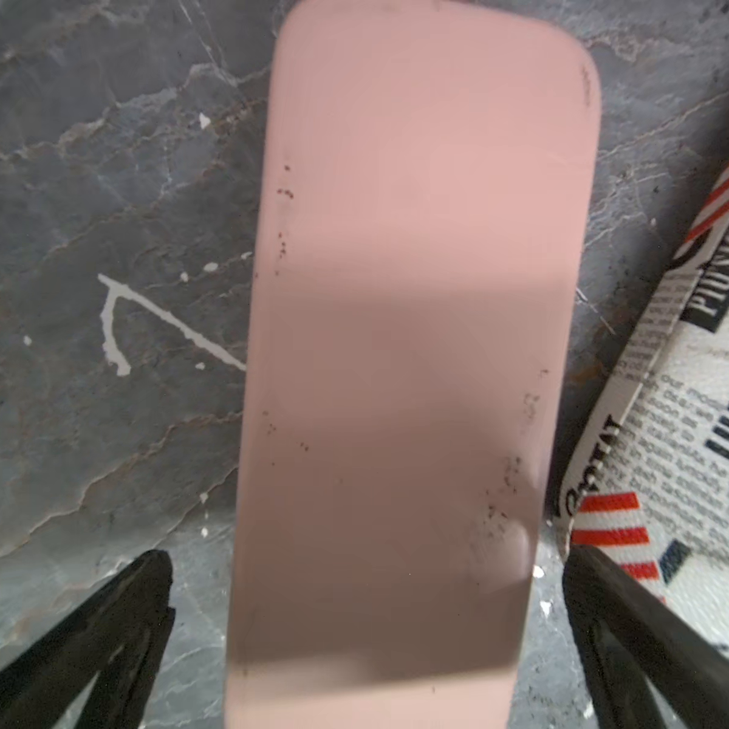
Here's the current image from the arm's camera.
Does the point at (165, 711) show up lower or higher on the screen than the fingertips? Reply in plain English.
In the picture, the point at (165, 711) appears lower than the fingertips.
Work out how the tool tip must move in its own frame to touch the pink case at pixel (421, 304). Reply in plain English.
1.0 cm to the right, 5.9 cm up and 1.4 cm forward from the fingertips.
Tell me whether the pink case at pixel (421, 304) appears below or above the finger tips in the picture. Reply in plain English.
In the picture, the pink case at pixel (421, 304) is above the finger tips.
